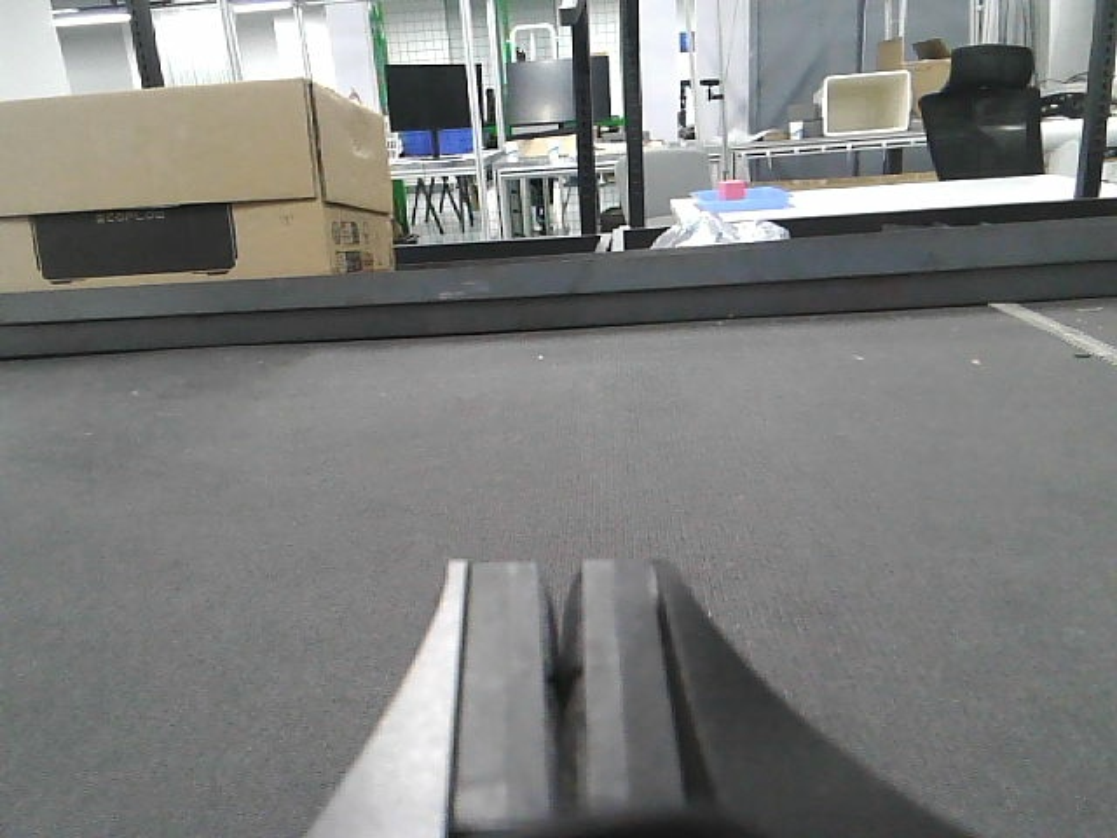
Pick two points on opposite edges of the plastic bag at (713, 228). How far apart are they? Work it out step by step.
Physical size ~ 20.7 cm
Edge pixels: (664, 233), (774, 224)
Apparent size = sqrt((774 - 664)**2 + (233 - 224)**2) = 110 px
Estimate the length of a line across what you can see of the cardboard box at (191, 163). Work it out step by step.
Physical size ~ 20.8 cm
Edge pixels: (188, 87), (198, 279)
Apparent size = sqrt((198 - 188)**2 + (279 - 87)**2) = 192 px
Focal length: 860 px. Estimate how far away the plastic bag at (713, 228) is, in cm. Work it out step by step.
Depth = focal length * physical size / apparent size = 860 * 20.7 / 110 = 161.8 cm
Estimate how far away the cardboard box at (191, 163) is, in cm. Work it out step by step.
Depth = focal length * physical size / apparent size = 860 * 20.8 / 192 = 93.2 cm
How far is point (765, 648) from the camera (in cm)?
38.8
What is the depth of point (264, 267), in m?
0.989
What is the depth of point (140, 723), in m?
0.370
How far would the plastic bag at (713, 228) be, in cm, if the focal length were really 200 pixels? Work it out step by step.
Depth = focal length * physical size / apparent size = 200 * 20.7 / 110 = 37.6 cm
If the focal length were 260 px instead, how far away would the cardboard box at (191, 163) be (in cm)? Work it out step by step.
Depth = focal length * physical size / apparent size = 260 * 20.8 / 192 = 28.2 cm
